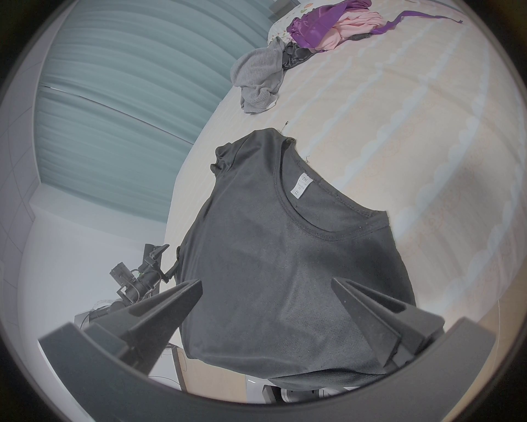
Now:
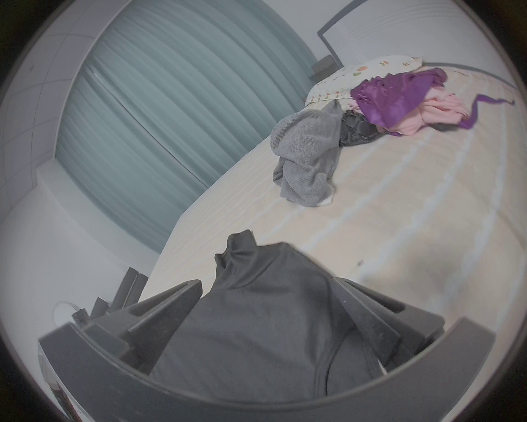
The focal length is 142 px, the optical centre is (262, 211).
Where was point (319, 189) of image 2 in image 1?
[263, 96]
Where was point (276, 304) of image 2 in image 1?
[246, 162]
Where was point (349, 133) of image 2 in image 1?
[289, 59]
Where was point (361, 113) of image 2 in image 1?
[296, 42]
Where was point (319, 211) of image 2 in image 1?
[268, 111]
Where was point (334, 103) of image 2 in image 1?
[277, 40]
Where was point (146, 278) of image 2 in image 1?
[162, 248]
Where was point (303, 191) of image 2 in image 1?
[254, 101]
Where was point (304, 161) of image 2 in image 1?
[252, 83]
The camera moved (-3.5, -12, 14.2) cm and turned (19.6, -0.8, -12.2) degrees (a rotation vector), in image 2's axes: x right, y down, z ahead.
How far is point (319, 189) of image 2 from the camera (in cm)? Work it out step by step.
Same point in image 1: (263, 96)
Lens distortion: too large to triangulate
Depth by eye ~ 21.1 cm
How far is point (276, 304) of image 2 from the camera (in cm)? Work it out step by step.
Same point in image 1: (246, 162)
Lens distortion: too large to triangulate
Depth by eye ~ 15.8 cm
